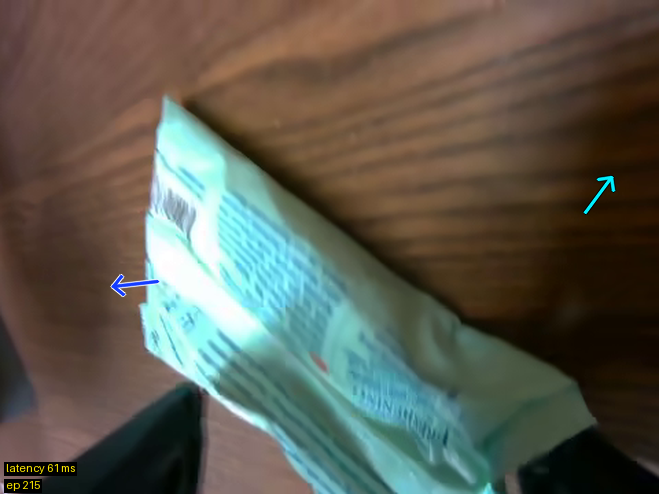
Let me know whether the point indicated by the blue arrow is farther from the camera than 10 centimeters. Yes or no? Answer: Yes.
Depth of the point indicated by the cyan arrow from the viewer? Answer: 7.4 centimeters.
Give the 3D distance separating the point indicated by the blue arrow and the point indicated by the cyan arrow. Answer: 20.5 centimeters.
